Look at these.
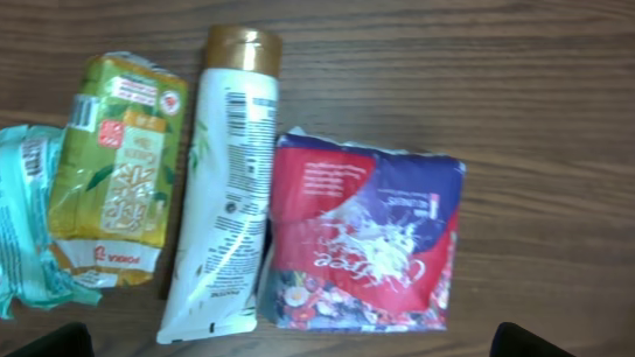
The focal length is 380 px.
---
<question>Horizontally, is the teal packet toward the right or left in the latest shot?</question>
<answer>Left</answer>
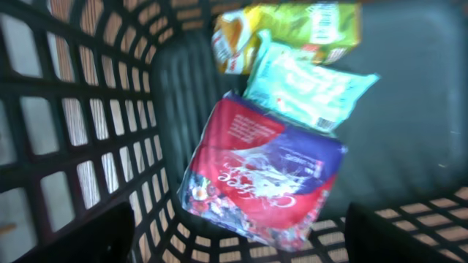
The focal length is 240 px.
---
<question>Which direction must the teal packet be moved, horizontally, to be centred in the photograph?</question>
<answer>Left</answer>
